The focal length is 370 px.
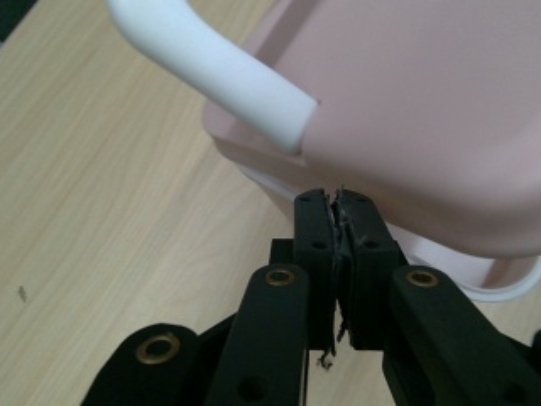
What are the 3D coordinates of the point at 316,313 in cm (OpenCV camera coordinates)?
(1.1, 2.5, 8.2)

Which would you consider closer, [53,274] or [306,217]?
[306,217]

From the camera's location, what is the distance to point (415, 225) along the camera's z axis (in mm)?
116

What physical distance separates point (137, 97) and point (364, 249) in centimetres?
35.5

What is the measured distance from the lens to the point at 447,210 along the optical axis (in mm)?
110

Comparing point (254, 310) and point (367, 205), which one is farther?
point (367, 205)

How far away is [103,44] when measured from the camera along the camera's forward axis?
1.337 feet

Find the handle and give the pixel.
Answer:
(220,65)

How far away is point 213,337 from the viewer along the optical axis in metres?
0.067

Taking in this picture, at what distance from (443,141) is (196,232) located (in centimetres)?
24.6

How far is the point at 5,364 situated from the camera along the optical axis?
327mm

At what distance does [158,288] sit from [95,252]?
0.070 m

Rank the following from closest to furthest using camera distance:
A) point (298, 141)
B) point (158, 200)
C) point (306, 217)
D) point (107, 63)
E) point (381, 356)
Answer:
point (306, 217) → point (298, 141) → point (381, 356) → point (158, 200) → point (107, 63)

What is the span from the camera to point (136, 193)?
13.64 inches

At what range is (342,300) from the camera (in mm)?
86

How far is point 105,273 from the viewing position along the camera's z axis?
0.331 m

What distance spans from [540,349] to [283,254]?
56 millimetres

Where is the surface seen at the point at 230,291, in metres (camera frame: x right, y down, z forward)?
(-0.032, 0.072, 0.302)
